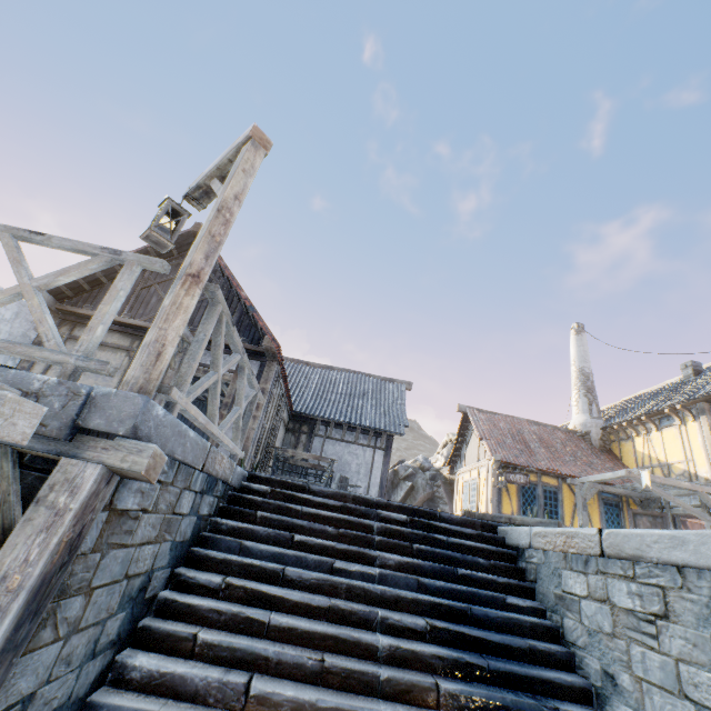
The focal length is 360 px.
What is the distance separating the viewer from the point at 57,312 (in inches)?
353

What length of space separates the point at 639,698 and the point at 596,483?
1312cm

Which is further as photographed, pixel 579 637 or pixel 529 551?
pixel 529 551

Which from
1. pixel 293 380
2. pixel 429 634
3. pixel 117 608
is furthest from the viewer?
pixel 293 380

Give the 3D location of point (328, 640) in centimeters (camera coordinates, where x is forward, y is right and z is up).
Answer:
(357, -27, -286)

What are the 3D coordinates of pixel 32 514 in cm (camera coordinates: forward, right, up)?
(203, -185, -91)

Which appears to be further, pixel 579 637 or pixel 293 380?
pixel 293 380

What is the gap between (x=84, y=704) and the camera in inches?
105

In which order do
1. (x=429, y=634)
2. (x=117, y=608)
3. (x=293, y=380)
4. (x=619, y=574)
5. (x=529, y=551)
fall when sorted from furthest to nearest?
(x=293, y=380), (x=529, y=551), (x=429, y=634), (x=619, y=574), (x=117, y=608)

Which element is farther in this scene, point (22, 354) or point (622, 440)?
point (622, 440)

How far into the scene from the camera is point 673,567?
307 cm

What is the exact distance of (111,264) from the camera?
9.66ft

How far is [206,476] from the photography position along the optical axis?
426cm

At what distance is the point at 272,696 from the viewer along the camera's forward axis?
2.97 meters

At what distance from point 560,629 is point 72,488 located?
524cm

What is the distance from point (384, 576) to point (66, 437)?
3892 mm

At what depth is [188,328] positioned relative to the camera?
9.00 metres

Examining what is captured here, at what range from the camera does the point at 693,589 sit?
287 centimetres

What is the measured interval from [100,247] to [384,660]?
463cm

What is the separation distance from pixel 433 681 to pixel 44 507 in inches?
141

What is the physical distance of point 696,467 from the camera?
1263 centimetres

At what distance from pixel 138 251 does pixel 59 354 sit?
796cm

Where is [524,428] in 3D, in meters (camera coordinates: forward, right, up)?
(16.59, 7.91, -3.40)
